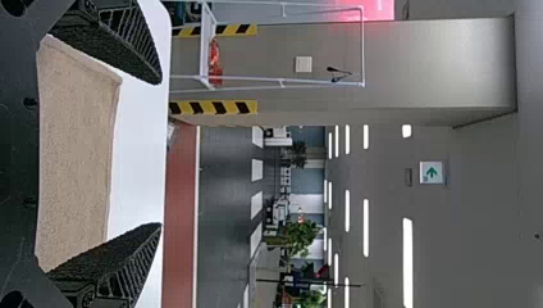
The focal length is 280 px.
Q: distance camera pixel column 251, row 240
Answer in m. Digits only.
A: 6.79
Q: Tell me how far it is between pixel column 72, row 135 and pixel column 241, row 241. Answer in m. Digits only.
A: 5.63
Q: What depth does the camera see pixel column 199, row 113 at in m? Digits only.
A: 2.26
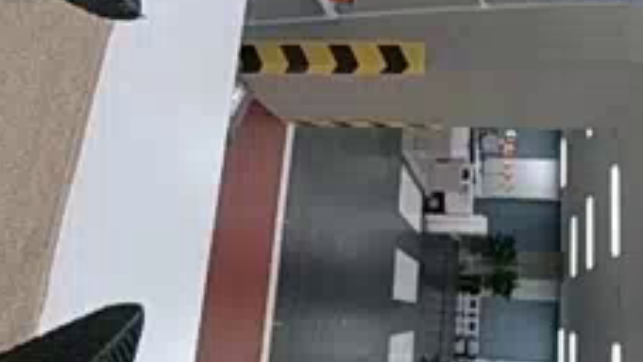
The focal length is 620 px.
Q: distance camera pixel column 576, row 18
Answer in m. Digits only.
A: 2.04
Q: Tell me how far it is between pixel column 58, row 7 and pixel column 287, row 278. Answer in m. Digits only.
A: 3.17
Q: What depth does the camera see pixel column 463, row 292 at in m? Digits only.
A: 14.23
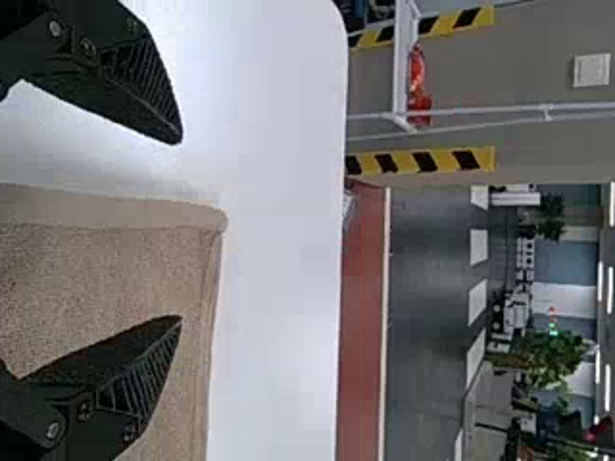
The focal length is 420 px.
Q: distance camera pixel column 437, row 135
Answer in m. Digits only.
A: 1.85
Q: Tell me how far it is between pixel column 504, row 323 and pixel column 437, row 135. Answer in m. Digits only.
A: 7.84
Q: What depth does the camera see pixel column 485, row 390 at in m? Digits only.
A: 7.12
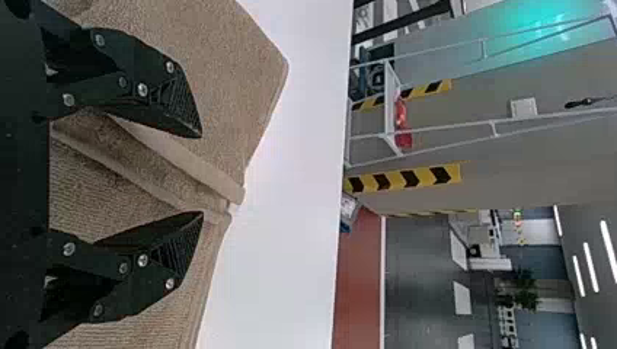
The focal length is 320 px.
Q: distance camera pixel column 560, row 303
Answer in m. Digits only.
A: 11.19
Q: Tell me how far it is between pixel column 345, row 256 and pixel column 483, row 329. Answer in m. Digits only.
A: 7.99
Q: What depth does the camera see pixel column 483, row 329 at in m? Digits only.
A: 8.14
